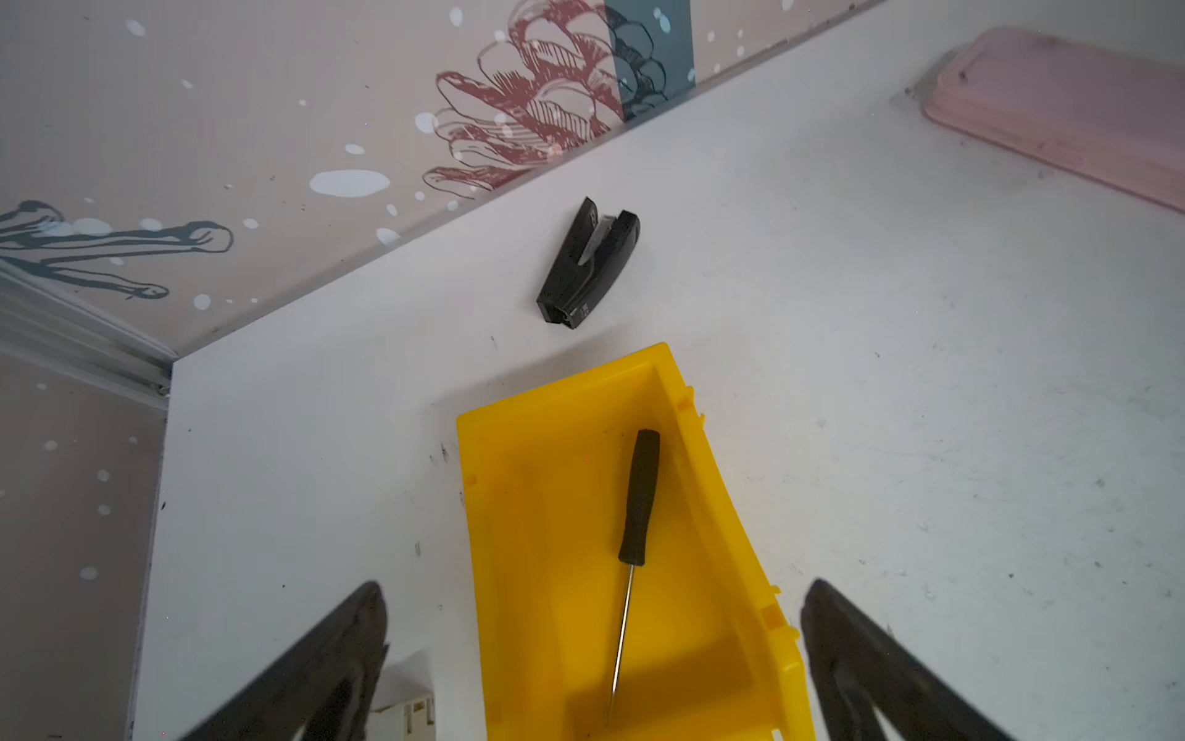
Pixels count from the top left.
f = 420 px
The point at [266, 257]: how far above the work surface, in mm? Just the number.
22
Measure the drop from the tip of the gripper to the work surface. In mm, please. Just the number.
167
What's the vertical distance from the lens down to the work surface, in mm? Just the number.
272
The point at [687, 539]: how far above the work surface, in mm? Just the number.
0
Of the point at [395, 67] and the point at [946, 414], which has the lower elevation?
point at [946, 414]
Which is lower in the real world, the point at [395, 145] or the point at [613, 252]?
point at [613, 252]
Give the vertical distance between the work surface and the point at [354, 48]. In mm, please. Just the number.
129
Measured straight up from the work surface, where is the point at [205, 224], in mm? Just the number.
69
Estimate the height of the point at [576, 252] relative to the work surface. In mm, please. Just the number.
25
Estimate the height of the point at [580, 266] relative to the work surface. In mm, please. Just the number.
26
